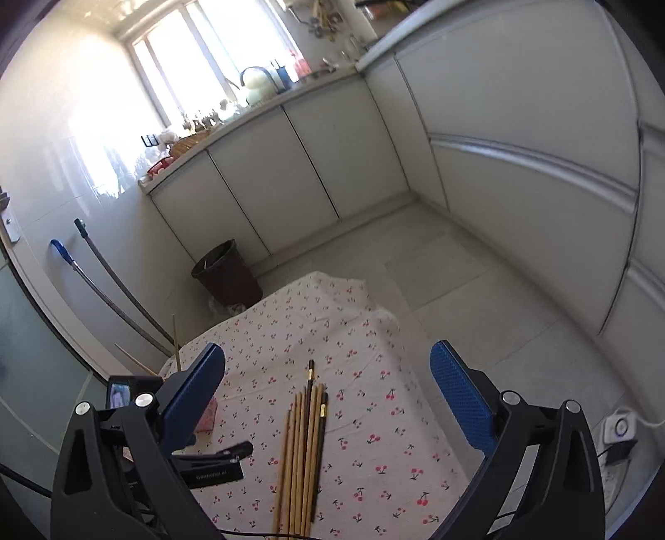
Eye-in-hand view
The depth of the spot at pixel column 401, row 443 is 249mm.
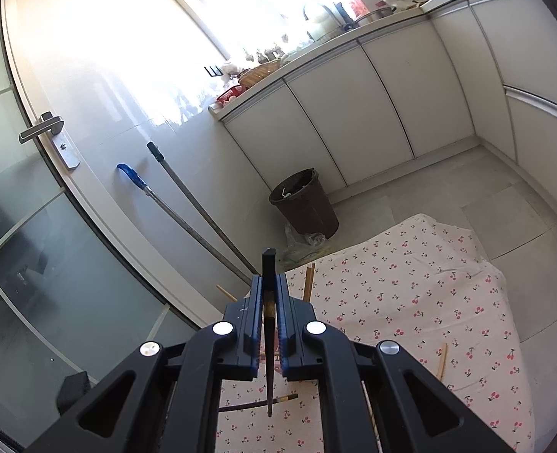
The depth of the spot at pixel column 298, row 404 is 331mm.
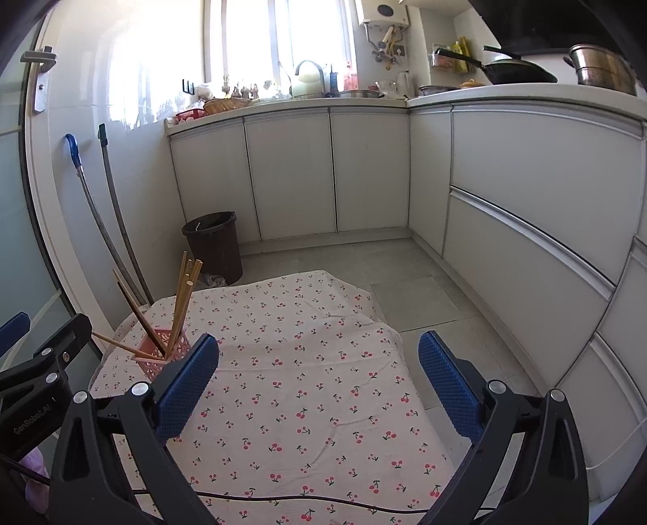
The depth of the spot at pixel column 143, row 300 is 595mm.
